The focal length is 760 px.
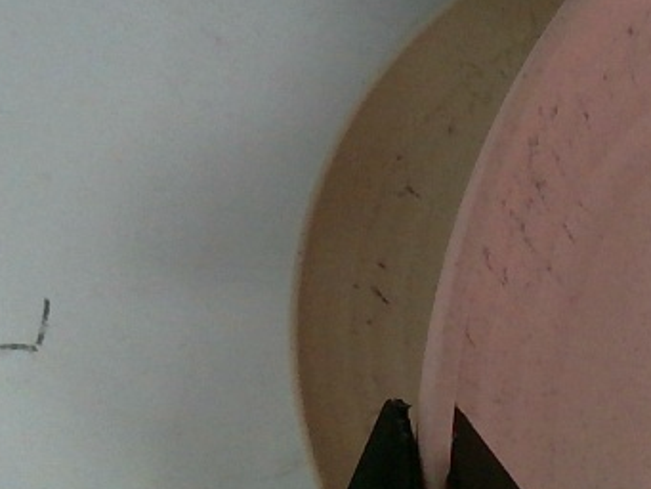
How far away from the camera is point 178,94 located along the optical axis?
224mm

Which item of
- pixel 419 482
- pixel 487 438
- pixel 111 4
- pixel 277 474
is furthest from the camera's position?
pixel 111 4

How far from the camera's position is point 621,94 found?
133 millimetres

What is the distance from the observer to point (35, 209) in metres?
0.219

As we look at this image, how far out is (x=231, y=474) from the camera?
20.8 centimetres

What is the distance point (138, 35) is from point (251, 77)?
36mm

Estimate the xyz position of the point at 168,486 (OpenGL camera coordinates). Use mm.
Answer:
(-43, -66, -208)

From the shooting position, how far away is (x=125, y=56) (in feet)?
0.742

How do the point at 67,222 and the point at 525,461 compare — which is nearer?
the point at 525,461

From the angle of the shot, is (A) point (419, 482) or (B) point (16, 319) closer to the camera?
(A) point (419, 482)

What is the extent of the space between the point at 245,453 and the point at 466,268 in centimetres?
12.2

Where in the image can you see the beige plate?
[386,258]

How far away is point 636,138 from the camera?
0.137 m

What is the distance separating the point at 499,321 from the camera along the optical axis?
0.122 m

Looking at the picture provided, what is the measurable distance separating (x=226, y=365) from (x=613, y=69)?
12.9 centimetres

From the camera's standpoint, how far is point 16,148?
22.2 cm

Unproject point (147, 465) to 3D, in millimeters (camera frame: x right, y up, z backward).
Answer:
(-49, -60, -209)
